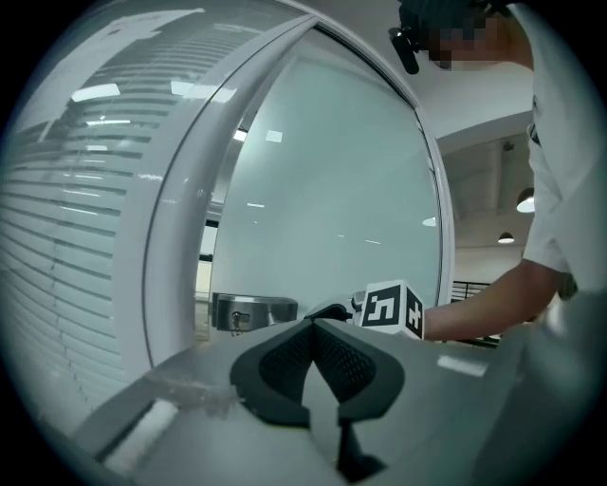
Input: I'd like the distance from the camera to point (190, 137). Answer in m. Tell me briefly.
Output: The camera sees point (190, 137) at a depth of 0.090 metres.
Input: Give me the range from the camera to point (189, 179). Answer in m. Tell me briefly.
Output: From the lens, point (189, 179) is about 0.095 metres away.
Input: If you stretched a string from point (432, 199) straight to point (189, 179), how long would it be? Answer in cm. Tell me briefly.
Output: The distance separating point (432, 199) and point (189, 179) is roughly 84.0 centimetres.
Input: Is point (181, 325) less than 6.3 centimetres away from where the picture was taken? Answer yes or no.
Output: no
